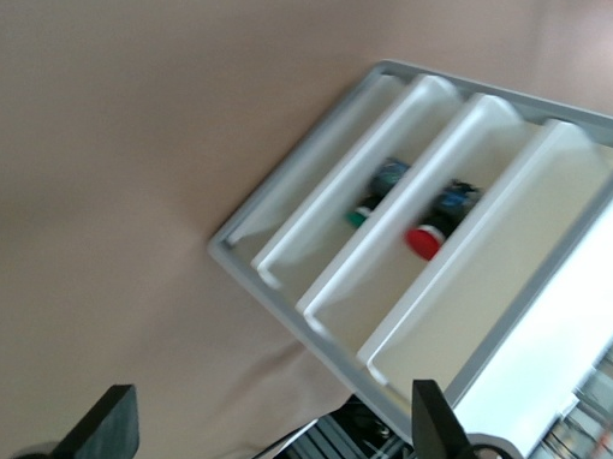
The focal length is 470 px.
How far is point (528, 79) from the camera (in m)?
0.738
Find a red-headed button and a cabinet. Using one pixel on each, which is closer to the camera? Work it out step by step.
Red-headed button: pixel (426, 240), depth ≈ 41.1 cm
Cabinet: pixel (543, 320), depth ≈ 33.2 cm
Depths: 33.2 < 41.1
Answer: cabinet
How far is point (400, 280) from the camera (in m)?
0.415
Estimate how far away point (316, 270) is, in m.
0.458
